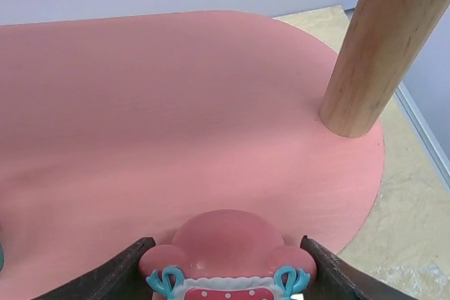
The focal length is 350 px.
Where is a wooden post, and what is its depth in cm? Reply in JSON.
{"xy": [397, 15], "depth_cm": 12.2}
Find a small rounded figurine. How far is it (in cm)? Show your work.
Position in the image: (229, 273)
Endpoints: (140, 269), (316, 269)
Size in the image = 316 − 140 = 176 px
True size ≈ 5.9 cm
Depth = focal length × true size / size in the image = 350 × 5.9 / 176 = 11.7 cm
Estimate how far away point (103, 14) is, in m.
0.433
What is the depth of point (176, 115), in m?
0.188
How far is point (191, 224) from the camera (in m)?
0.136
